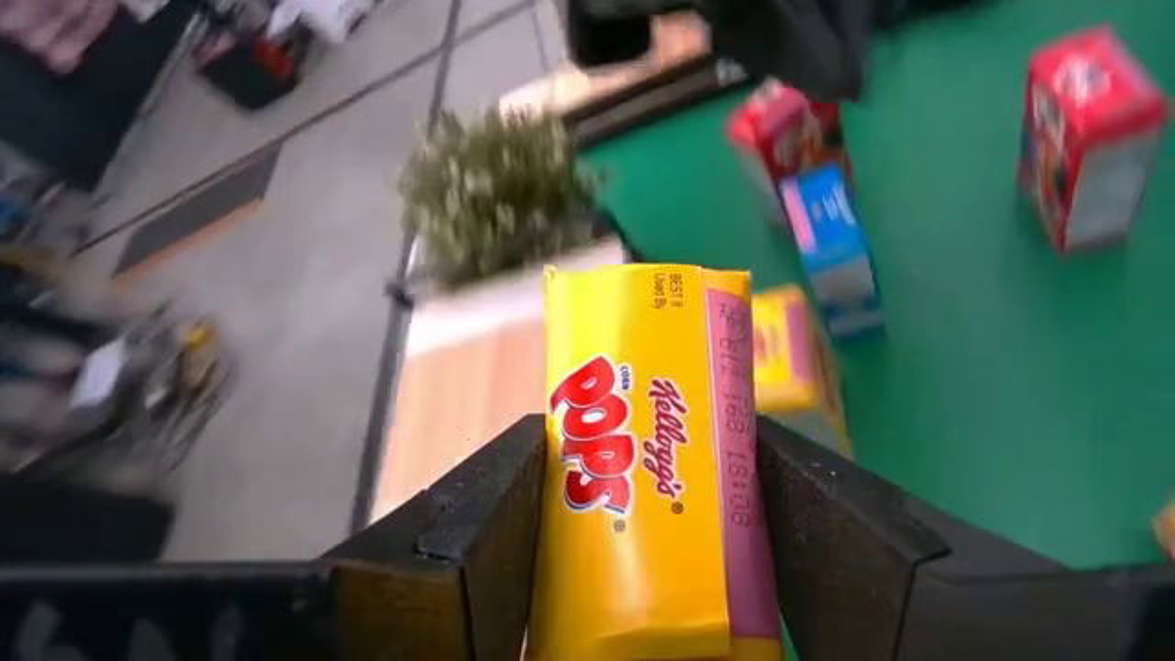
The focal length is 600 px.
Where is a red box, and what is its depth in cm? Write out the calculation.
Pixel: (784, 134)
Edge pixels: (749, 168), (838, 110)
Size in the image = sqrt((838 - 749)^2 + (168 - 110)^2) = 106 px
Real size ≈ 7.9 cm
Distance = focal length * real size / size in the image = 600 * 7.9 / 106 = 44.7 cm
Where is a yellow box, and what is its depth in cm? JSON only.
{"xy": [797, 377], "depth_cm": 33.7}
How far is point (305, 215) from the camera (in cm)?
284.0
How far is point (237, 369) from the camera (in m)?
2.513
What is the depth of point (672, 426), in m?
0.088
